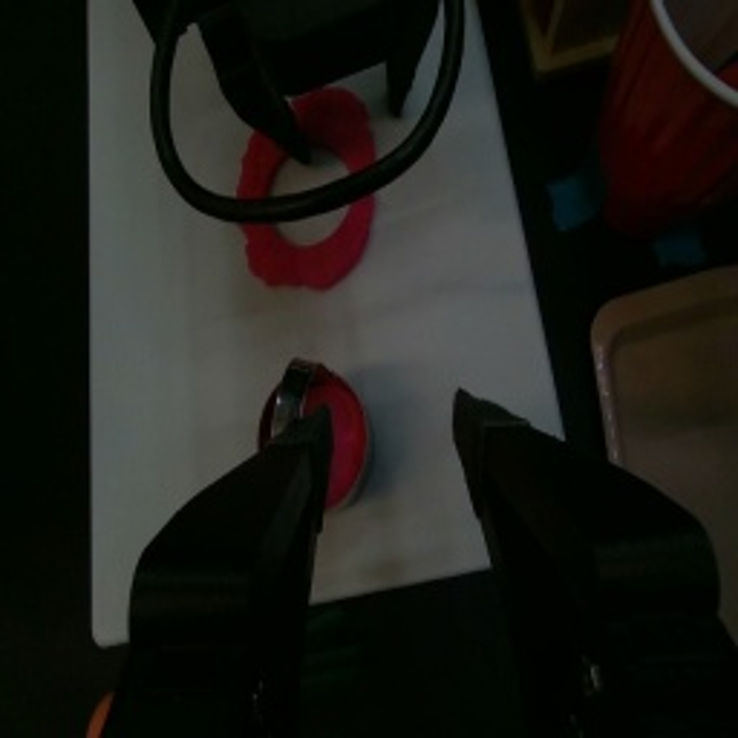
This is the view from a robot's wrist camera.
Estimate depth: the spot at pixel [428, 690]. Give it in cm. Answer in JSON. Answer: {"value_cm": 22.4}
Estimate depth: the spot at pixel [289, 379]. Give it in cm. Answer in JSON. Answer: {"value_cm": 19.0}
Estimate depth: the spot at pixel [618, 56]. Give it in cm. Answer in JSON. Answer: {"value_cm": 19.9}
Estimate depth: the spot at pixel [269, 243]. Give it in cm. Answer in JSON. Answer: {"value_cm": 27.0}
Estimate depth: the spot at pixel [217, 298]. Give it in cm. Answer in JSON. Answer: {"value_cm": 27.2}
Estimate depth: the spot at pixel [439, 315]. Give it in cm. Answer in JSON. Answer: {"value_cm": 25.2}
